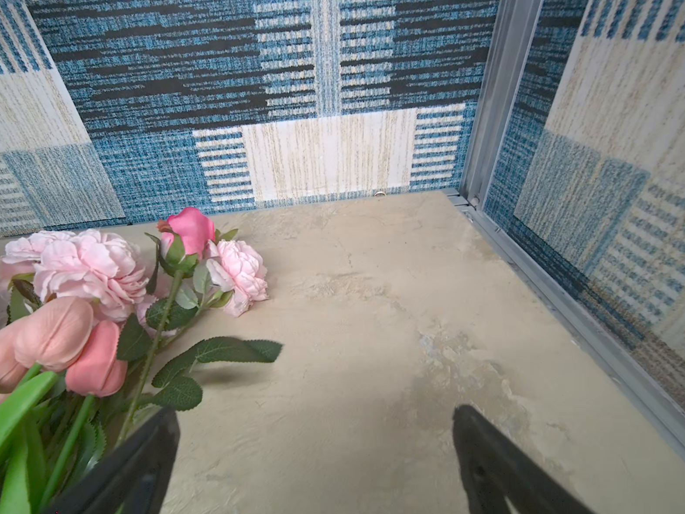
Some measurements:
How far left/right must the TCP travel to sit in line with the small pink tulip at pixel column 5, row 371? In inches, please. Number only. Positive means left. 7.5
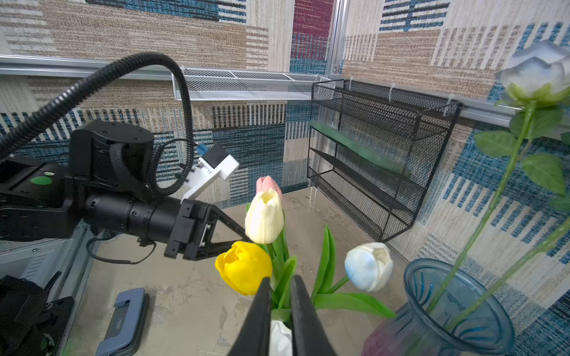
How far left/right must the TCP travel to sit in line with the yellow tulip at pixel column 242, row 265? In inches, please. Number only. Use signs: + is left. 1.1
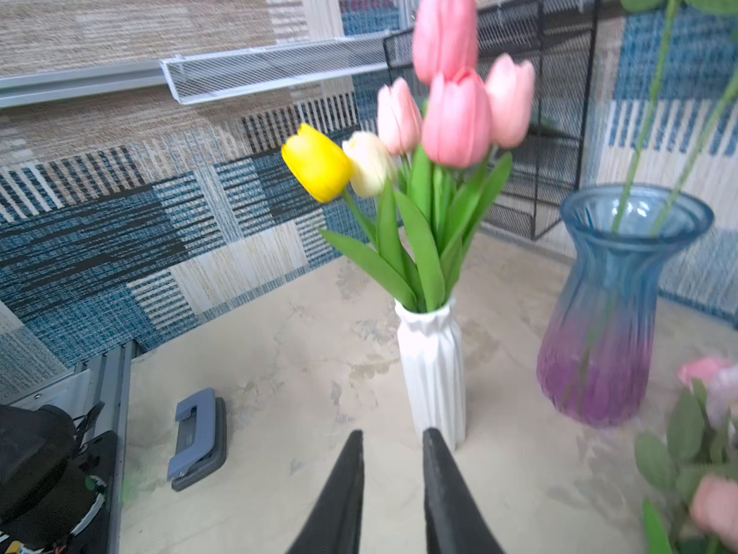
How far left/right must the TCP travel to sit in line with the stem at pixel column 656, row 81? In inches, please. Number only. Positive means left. -8.8
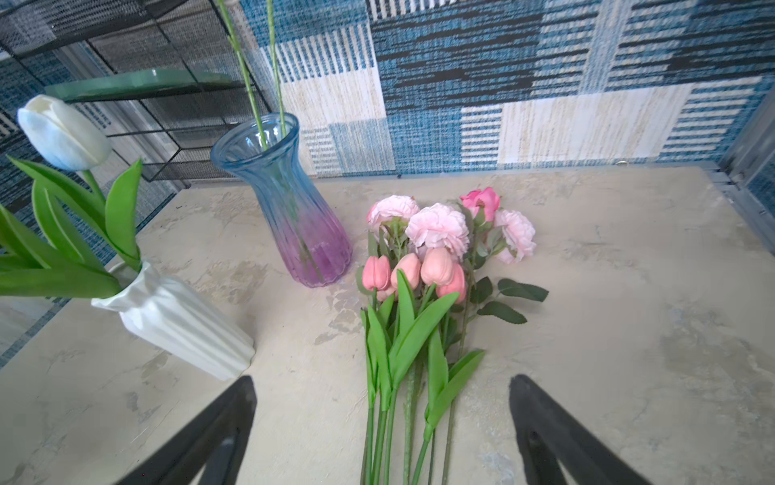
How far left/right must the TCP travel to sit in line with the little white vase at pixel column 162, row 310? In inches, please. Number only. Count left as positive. 8.6
